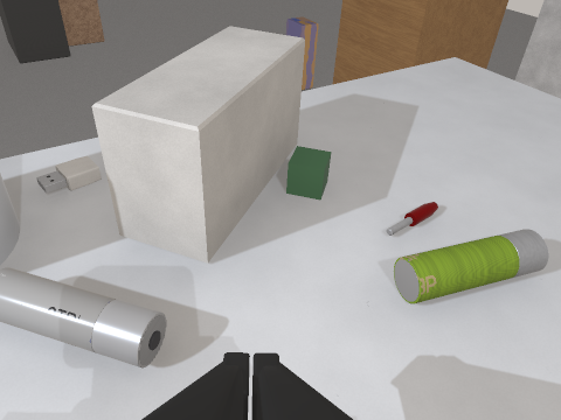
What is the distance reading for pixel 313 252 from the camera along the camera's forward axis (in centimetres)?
23.1

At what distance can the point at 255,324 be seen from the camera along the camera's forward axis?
0.194 metres

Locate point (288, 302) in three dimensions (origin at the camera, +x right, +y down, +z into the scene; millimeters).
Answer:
(3, 41, 204)

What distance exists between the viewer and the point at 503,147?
328 mm

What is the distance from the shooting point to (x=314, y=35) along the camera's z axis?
253.8 cm

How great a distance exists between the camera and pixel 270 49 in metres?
0.253

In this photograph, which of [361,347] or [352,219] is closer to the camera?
[361,347]

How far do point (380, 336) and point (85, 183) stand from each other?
18.4 centimetres

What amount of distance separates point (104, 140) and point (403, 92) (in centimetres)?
28.0

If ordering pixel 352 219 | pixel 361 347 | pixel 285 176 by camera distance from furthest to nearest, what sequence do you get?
pixel 285 176 > pixel 352 219 > pixel 361 347

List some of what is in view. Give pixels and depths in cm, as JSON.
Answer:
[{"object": "cube", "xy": [307, 173], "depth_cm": 25.9}, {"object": "battery", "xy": [74, 316], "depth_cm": 16.9}, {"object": "block", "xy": [201, 138], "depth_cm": 18.1}, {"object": "plug", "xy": [414, 217], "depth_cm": 24.7}]

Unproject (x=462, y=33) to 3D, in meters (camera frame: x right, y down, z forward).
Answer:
(0.772, -0.752, 1.963)

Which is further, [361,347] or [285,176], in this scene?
[285,176]

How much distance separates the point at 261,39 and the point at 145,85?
3.51 inches

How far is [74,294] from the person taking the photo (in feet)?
0.576

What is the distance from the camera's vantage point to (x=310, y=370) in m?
0.178

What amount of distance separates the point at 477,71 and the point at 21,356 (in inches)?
17.35

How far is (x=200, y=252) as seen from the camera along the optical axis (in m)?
0.217
